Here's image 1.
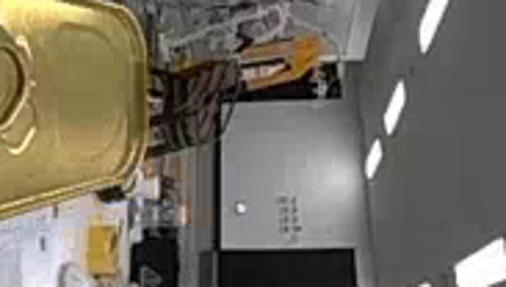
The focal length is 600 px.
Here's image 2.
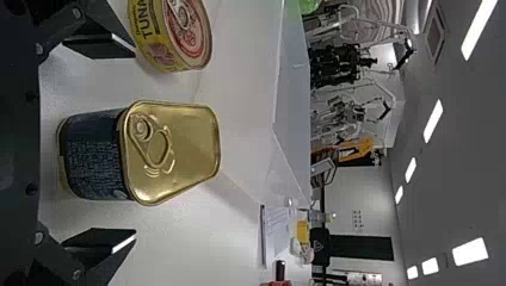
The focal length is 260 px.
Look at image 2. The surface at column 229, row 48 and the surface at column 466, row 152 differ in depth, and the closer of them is the surface at column 229, row 48.
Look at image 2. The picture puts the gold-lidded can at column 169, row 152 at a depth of 0.15 metres.
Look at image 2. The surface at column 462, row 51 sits 3.63 metres from the camera.
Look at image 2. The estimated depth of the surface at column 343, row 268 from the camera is 7.01 metres.
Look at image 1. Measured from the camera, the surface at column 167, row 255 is 1.77 metres away.
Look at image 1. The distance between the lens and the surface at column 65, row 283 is 1.18 metres.
